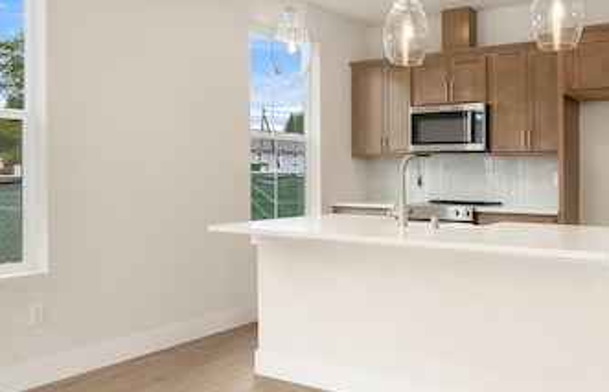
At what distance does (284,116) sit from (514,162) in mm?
2188

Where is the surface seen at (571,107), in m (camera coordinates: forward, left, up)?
(4.75, -2.30, 0.76)

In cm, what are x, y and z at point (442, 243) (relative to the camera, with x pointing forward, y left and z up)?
(251, -60, -21)

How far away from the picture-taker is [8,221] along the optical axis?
3.76 meters

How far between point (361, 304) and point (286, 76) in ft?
9.21

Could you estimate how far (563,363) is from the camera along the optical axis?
2.57 meters

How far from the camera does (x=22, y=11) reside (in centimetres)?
374

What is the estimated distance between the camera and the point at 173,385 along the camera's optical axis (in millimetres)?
3680

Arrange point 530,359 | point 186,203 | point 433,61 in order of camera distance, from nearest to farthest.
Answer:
point 530,359 < point 186,203 < point 433,61

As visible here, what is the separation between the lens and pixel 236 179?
4.93 m

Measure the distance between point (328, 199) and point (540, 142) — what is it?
211cm

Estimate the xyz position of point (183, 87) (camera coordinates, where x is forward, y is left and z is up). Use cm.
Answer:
(451, 86, 80)

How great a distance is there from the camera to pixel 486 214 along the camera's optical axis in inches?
191

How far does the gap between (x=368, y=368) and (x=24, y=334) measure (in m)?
1.96

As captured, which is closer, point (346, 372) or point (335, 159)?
point (346, 372)

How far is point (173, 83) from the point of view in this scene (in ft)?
14.6

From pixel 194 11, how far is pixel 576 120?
10.8 ft

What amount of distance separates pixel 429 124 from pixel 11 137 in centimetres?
329

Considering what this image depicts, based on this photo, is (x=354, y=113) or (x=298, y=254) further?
(x=354, y=113)

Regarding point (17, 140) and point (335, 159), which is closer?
point (17, 140)

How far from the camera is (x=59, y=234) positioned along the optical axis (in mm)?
3849

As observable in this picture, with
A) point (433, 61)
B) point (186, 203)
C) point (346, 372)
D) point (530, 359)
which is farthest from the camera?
point (433, 61)

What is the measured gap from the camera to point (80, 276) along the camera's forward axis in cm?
396
